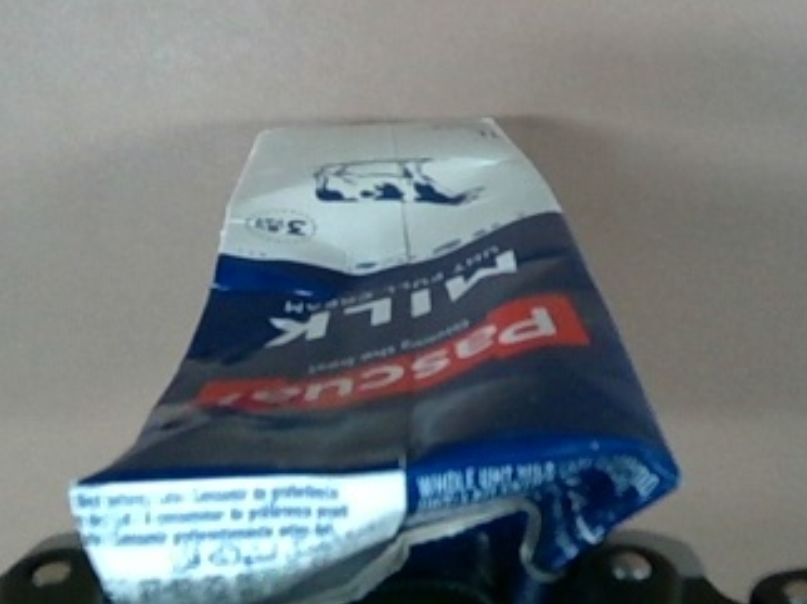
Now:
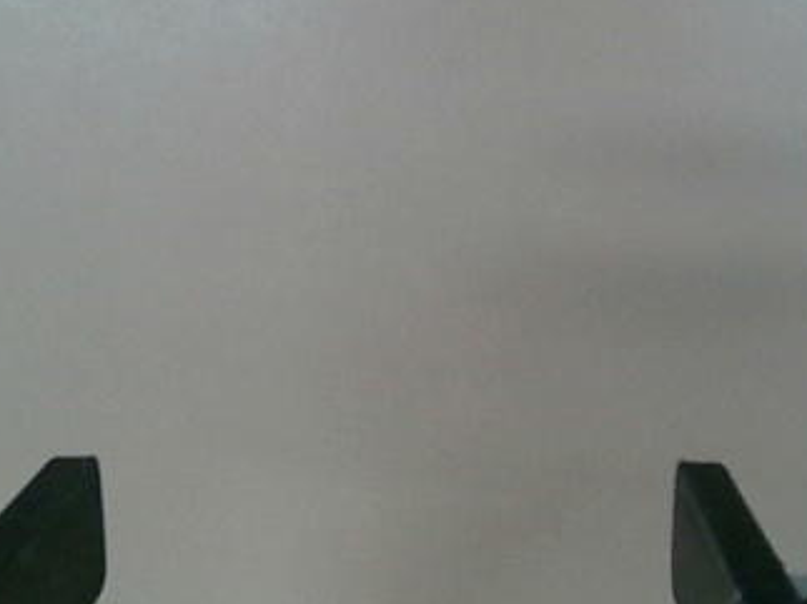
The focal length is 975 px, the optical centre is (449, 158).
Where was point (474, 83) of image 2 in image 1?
hidden
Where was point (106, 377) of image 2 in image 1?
out of view
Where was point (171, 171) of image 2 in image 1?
hidden
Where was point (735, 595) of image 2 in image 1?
on the gripper
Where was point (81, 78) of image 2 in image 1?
out of view
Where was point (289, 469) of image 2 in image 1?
out of view
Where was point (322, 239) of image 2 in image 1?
out of view
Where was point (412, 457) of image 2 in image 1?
out of view
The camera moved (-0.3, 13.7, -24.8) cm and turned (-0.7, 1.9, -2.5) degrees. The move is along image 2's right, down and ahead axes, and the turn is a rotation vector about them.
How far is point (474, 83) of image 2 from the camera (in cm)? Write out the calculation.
Same point in image 1: hidden, so can't triangulate
Estimated depth ≈ 60.8 cm
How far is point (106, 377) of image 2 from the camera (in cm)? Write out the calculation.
Same point in image 1: out of view, so can't triangulate
Estimated depth ≈ 62.7 cm
